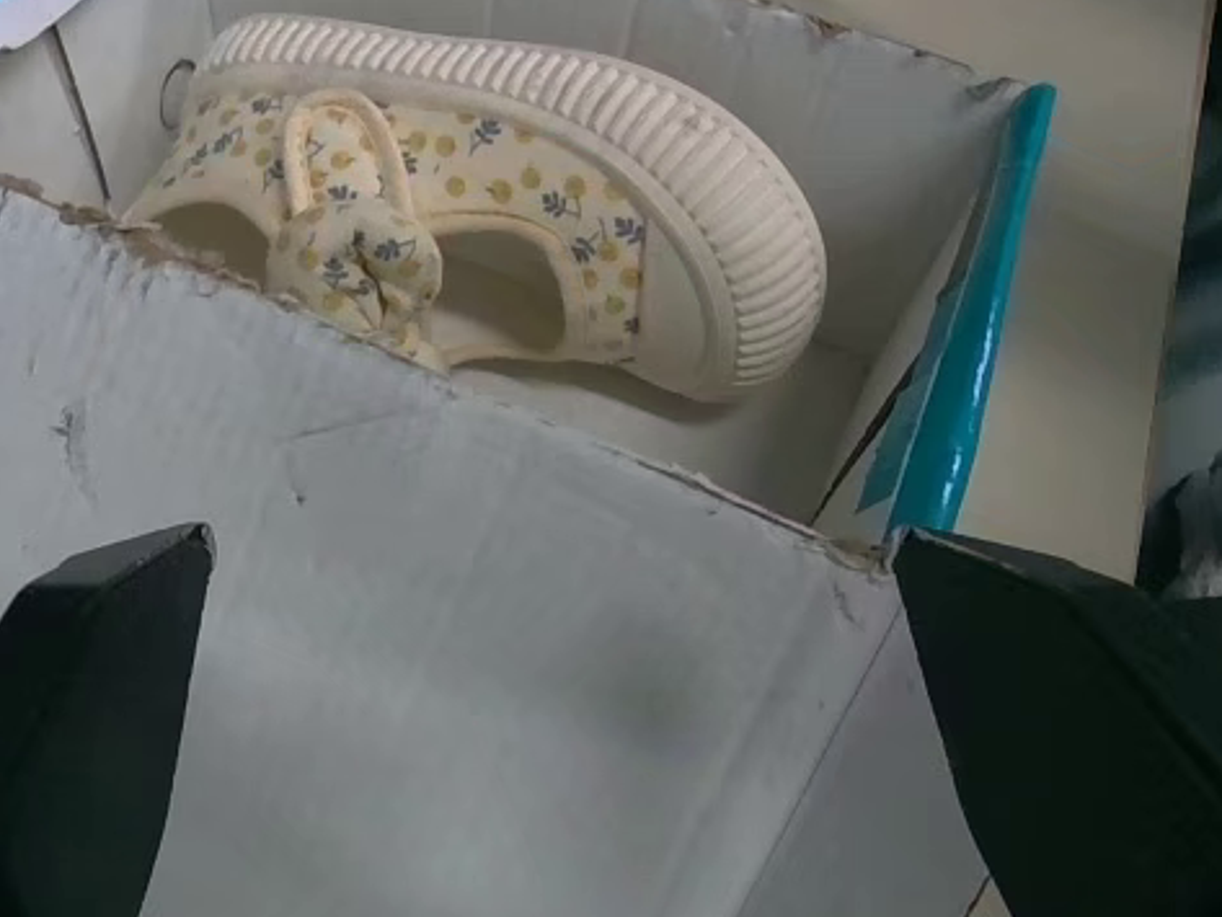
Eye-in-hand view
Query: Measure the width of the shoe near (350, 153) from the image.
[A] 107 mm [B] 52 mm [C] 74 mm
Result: C
